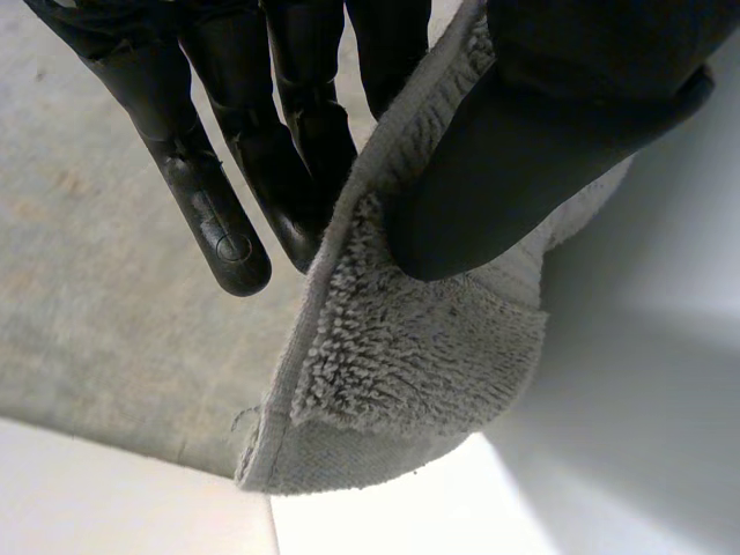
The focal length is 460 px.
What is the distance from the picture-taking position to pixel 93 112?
0.600 meters

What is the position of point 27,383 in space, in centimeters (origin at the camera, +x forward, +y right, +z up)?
(59.7, -45.6, -13.5)

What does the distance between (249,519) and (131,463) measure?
0.180 meters

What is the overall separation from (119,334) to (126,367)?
1.85 inches

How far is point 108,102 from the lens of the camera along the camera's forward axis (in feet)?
1.986

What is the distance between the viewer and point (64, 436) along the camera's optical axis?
0.606 metres

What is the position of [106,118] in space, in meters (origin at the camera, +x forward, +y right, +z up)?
(0.605, -0.355, 0.219)

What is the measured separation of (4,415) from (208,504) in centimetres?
29.3

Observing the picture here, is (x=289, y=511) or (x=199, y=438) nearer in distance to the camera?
(x=289, y=511)

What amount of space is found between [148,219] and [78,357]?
212 millimetres

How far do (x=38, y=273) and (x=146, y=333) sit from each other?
0.504 feet

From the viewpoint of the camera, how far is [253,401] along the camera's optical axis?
69.4 centimetres

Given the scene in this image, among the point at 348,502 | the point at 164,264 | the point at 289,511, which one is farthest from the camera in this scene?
the point at 164,264

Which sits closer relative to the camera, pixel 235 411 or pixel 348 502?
pixel 348 502

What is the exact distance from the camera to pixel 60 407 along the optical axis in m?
0.611

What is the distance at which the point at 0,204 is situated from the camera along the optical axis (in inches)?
22.59

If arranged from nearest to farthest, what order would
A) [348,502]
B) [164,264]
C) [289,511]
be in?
1. [348,502]
2. [289,511]
3. [164,264]

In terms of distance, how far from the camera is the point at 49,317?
1.966 feet

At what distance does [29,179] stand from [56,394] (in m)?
0.287

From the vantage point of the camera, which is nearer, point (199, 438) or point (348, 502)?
point (348, 502)

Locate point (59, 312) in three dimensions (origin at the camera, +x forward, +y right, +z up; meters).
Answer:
(0.603, -0.417, -0.042)

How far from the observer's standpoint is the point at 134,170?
620 millimetres

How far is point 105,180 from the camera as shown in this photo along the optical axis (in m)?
0.610
